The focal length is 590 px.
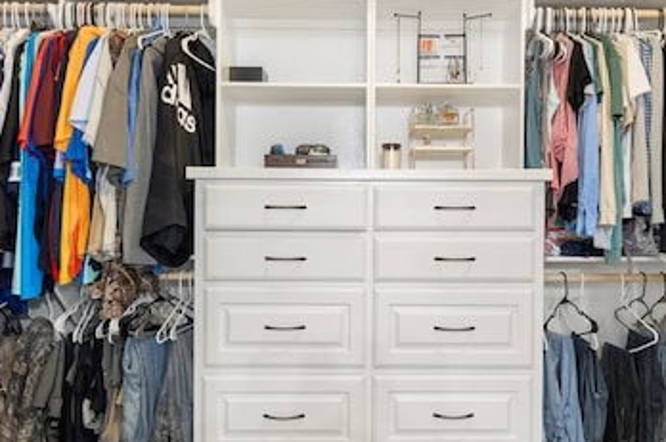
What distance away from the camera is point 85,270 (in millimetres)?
2195

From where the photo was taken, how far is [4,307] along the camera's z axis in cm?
238

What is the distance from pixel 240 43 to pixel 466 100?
99cm

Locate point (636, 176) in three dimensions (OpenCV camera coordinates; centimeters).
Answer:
(110, -16, 207)

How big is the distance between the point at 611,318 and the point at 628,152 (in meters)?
0.79

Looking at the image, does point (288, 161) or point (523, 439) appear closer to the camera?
point (523, 439)

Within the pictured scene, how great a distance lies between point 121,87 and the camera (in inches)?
83.8

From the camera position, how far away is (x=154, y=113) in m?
2.15

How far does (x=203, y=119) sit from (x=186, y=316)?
2.52 feet

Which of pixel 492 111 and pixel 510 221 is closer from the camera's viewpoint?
pixel 510 221

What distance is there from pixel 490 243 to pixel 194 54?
1292mm

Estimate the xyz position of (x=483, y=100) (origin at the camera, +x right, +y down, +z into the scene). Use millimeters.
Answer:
(637, -508, 2446)

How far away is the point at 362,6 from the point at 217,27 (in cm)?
57

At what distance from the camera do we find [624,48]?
212 cm

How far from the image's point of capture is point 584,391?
2202 millimetres

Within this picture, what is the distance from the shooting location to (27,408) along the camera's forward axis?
2.24 meters

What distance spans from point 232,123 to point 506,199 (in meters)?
1.21

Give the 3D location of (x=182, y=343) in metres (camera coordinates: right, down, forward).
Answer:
(-0.57, 0.47, 2.29)

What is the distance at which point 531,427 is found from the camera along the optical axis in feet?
6.28

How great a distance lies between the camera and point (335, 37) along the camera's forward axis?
2.55 m

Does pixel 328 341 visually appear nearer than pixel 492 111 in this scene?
Yes
